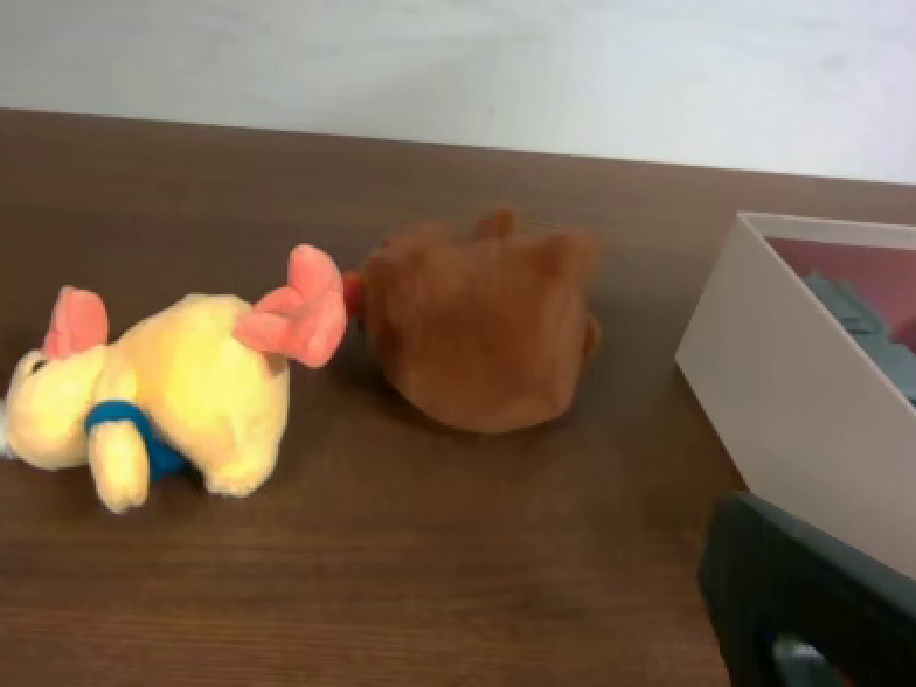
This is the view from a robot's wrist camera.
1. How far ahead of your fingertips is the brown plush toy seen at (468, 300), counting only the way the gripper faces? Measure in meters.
Estimated 0.219 m.
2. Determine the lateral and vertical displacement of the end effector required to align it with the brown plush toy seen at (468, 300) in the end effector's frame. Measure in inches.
Move 2.0 in right and 3.3 in down.
